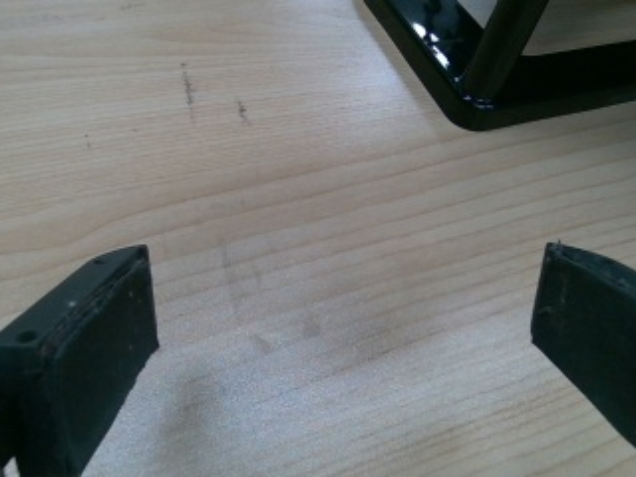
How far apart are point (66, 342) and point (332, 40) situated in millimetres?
200

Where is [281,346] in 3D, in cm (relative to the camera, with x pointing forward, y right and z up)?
(13.1, -1.1, -3.3)

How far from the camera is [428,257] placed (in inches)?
6.04

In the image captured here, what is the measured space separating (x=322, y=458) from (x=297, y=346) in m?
0.031

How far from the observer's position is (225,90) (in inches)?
7.51

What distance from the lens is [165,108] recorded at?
7.13 inches

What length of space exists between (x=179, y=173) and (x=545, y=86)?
16.1cm

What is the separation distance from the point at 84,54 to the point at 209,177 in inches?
3.84

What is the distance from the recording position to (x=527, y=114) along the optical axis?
0.193 metres

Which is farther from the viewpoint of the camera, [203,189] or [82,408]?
[203,189]

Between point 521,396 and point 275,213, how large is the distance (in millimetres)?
98

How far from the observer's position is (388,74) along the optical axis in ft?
0.680

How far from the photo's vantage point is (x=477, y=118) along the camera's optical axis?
185mm

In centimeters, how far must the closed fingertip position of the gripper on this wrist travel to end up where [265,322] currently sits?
3.5

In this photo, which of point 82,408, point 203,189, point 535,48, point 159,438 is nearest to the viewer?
point 82,408

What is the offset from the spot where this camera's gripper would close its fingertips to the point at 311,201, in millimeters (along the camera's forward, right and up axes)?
(48, -7, 21)

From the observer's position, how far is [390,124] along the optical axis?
0.188 m

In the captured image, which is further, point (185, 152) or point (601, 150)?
point (601, 150)

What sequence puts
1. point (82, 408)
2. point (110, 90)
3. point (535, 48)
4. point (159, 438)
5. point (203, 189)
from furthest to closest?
point (535, 48), point (110, 90), point (203, 189), point (159, 438), point (82, 408)

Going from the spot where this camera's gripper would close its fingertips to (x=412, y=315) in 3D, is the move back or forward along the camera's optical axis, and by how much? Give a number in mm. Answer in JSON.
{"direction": "forward", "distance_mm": 27}

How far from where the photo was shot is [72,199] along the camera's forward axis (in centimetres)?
15.2

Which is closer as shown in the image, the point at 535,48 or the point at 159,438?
the point at 159,438

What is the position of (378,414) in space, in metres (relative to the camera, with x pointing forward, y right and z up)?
(0.123, 0.017, -0.050)

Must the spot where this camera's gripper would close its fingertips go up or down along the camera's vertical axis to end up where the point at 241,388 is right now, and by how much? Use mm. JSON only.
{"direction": "down", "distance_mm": 36}

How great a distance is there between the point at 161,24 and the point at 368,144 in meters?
0.125

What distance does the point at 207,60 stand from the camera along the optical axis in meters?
0.201

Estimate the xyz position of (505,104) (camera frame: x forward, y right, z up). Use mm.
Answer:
(185, 79, 57)
